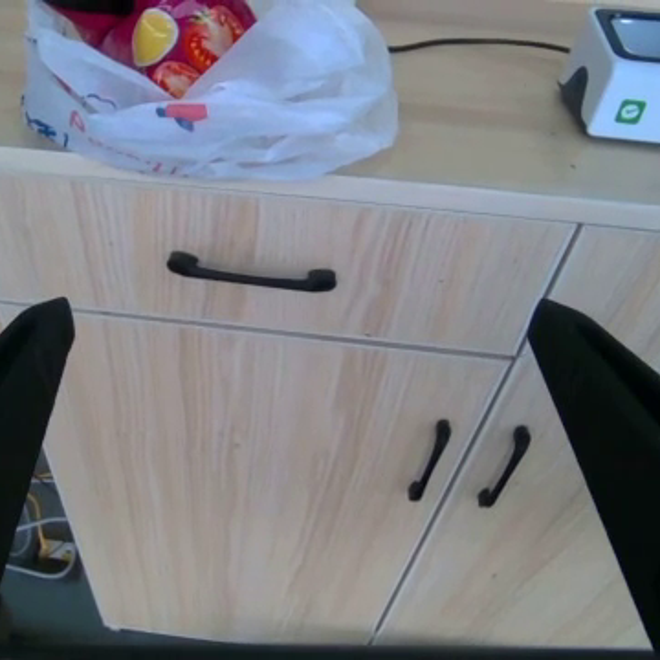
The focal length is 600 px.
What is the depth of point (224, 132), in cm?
35.8
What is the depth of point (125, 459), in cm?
66.8
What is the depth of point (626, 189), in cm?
41.7
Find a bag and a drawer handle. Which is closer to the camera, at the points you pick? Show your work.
Bag: at (285, 112), depth: about 36.2 cm
Drawer handle: at (318, 283), depth: about 45.9 cm
Comparison: 36.2 < 45.9
Answer: bag
